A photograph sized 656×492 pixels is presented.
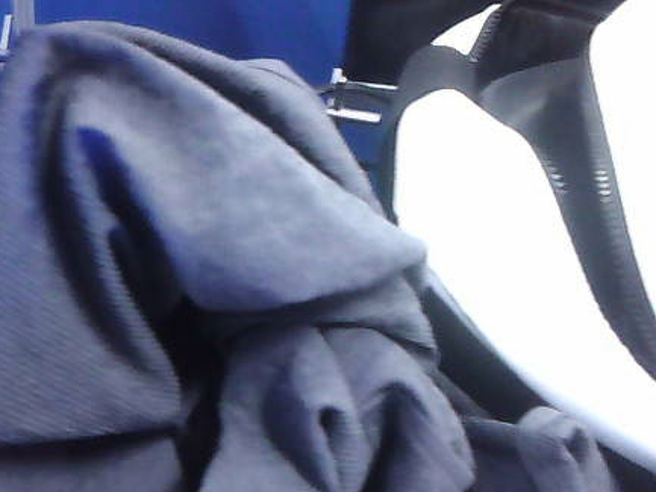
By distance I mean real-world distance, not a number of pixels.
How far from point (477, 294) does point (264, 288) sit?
9.8 cm

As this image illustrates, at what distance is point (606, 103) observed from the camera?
287mm

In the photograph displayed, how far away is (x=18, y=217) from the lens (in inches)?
6.05

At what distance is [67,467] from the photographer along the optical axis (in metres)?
0.170

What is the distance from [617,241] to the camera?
262 mm

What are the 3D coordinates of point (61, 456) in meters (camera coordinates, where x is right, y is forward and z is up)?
(-0.067, 0.170, -0.053)

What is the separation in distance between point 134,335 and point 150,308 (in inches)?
0.63

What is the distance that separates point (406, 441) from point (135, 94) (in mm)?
119

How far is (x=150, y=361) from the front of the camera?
0.173 m

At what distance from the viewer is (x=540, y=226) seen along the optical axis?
25.0cm

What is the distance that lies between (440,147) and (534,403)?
0.102m

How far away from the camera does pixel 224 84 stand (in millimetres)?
194

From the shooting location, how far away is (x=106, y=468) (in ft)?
0.573

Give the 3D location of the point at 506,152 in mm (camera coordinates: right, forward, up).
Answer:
(68, 267, 36)

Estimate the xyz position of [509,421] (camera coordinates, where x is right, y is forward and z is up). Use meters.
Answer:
(0.066, 0.253, -0.064)

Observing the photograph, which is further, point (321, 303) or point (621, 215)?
point (621, 215)

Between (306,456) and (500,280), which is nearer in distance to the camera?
(306,456)

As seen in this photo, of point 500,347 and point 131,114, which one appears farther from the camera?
point 500,347

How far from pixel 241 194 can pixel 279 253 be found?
0.017m

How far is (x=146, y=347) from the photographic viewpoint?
6.76 inches

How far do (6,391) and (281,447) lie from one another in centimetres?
6.8
